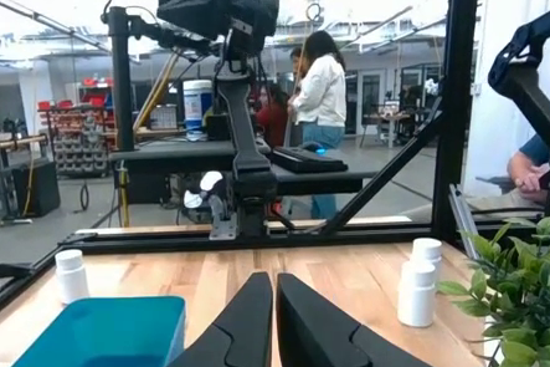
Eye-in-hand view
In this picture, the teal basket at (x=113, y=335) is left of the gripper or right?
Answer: left
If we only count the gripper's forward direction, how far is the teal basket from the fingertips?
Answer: 28.6 cm
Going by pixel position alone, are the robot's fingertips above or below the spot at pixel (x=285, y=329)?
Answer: above
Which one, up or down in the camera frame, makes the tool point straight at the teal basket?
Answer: down
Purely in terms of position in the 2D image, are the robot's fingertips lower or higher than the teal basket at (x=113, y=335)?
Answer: higher
